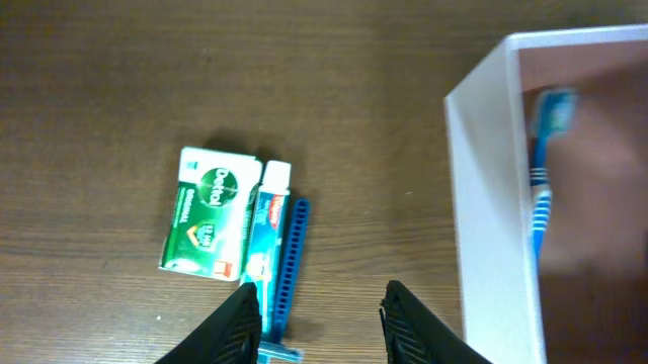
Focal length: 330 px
Gust hitting the blue-and-white plastic toothbrush at (557,100) on its outward-facing side: would it move left or right in the photo?
Left

With the camera held level facing north, which way from centre lies the green Dettol soap box at (219,176), east or west?
West

In standard image coordinates, is the x value of the blue-and-white plastic toothbrush at (557,100) greater than half the image width?
Yes

